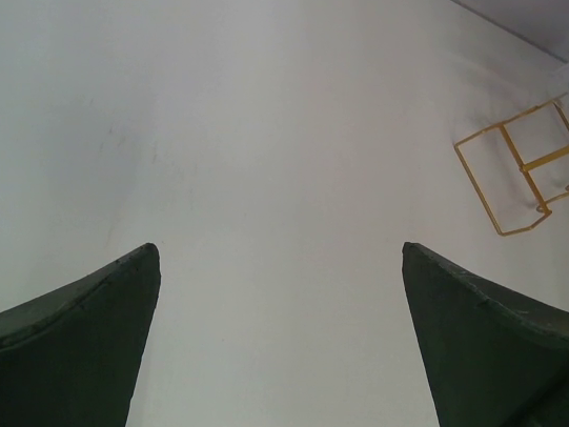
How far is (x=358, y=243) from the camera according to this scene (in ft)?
1.567

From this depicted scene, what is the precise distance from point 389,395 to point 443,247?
0.202 metres

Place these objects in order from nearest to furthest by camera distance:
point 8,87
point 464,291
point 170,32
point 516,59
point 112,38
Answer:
point 464,291
point 8,87
point 112,38
point 170,32
point 516,59

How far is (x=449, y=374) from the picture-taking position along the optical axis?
10.9cm

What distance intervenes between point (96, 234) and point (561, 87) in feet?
2.851

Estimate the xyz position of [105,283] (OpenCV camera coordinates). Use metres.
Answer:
(-0.046, 0.018, 0.105)

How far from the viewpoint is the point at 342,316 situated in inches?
17.43

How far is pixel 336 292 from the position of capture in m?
0.447

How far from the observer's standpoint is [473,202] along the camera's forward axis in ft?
1.931

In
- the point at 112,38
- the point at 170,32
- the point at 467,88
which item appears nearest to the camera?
the point at 112,38

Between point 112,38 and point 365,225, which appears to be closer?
point 112,38

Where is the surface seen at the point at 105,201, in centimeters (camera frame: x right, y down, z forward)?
(-16.1, -1.1, 36.7)

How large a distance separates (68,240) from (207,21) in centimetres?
28.9

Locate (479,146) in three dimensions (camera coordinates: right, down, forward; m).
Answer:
(0.303, -0.104, 0.631)

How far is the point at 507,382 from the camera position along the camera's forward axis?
81 mm

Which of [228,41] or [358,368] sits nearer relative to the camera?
[358,368]

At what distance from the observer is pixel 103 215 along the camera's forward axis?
14.32 inches

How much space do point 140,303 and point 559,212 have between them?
2.449ft

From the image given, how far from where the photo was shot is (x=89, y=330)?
9.7 cm

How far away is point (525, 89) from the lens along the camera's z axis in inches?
29.15

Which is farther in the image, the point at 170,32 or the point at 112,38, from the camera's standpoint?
the point at 170,32

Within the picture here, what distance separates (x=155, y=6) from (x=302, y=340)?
39.1 centimetres

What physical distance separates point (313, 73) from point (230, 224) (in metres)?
0.236
